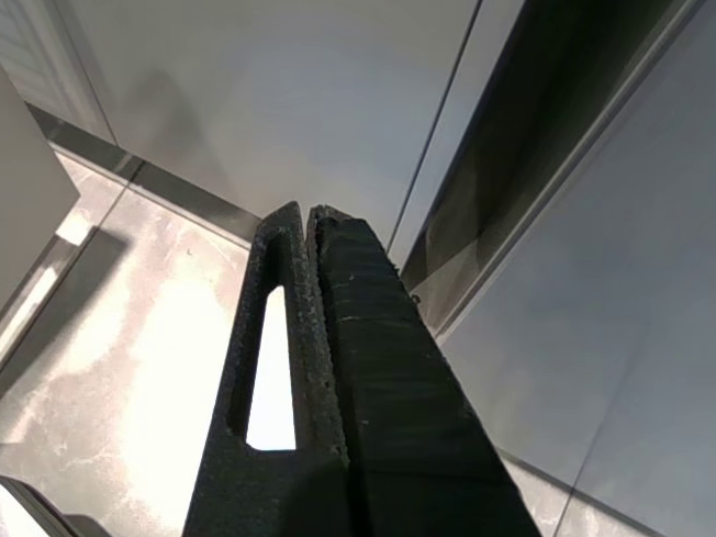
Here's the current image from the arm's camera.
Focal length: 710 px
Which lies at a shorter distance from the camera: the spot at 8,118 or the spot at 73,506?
the spot at 8,118
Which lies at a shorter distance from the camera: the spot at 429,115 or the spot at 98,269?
the spot at 429,115
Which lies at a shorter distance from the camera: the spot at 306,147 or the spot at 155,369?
the spot at 306,147
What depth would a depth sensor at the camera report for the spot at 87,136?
around 86.0 cm
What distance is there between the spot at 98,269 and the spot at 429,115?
around 49.8 cm
